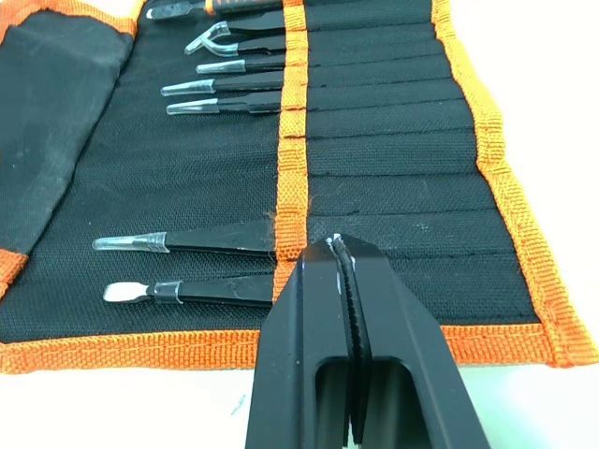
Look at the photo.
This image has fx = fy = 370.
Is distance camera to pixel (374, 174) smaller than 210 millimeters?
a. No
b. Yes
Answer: b. Yes
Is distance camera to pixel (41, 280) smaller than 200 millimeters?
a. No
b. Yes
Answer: b. Yes
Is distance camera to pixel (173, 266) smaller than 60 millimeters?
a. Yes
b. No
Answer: b. No
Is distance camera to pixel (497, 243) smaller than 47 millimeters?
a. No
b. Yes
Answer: a. No
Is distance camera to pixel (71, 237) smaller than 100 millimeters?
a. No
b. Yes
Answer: a. No
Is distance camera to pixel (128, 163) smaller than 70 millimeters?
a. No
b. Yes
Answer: a. No
